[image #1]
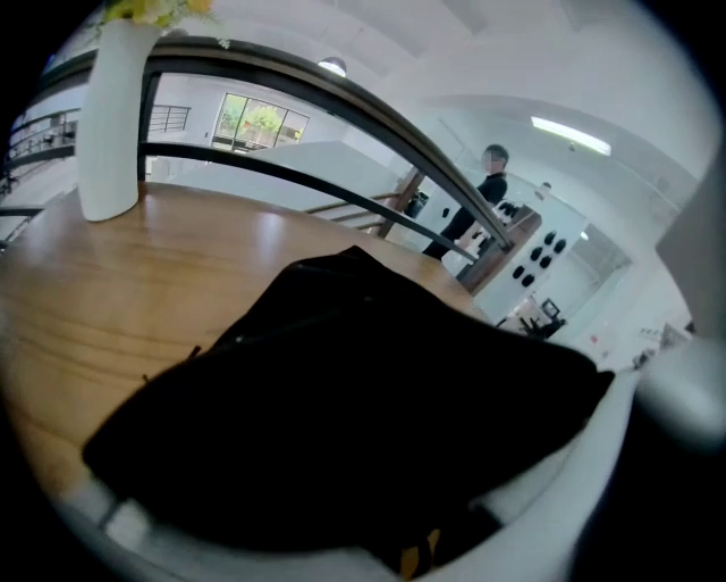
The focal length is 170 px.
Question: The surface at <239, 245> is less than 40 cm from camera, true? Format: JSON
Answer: {"answer": true}

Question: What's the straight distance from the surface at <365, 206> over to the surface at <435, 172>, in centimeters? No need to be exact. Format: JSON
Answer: {"answer_cm": 24}

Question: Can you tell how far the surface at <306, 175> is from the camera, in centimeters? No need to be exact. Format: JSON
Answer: {"answer_cm": 34}

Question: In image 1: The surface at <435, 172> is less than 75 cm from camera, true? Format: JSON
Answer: {"answer": true}

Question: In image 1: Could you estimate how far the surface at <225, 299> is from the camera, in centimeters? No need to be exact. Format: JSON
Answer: {"answer_cm": 13}

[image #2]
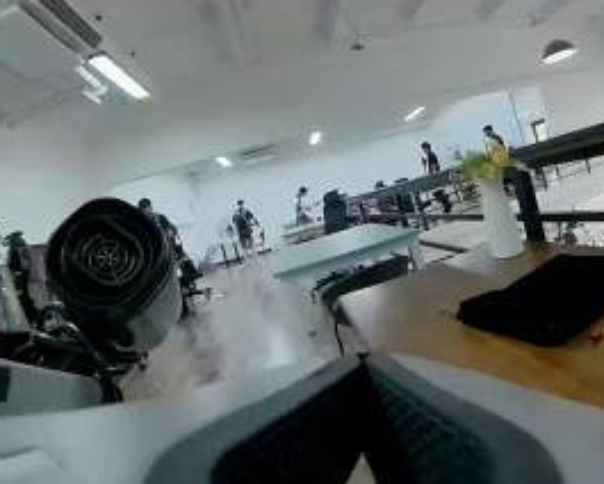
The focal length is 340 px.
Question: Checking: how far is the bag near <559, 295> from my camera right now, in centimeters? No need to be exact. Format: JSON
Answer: {"answer_cm": 57}

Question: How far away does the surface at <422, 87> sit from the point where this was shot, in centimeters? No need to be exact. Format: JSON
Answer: {"answer_cm": 479}

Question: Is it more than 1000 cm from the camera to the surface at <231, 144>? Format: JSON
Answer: {"answer": false}

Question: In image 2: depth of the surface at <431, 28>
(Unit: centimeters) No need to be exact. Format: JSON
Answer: {"answer_cm": 469}

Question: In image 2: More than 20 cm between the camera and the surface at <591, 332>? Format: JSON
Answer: {"answer": true}

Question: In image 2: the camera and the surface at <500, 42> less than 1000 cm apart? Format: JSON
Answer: {"answer": true}

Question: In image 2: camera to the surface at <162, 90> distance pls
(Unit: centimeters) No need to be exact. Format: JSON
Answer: {"answer_cm": 517}

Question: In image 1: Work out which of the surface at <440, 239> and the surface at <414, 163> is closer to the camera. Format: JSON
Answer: {"answer": "surface at <414, 163>"}

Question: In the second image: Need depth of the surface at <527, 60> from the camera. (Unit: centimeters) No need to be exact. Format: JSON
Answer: {"answer_cm": 444}

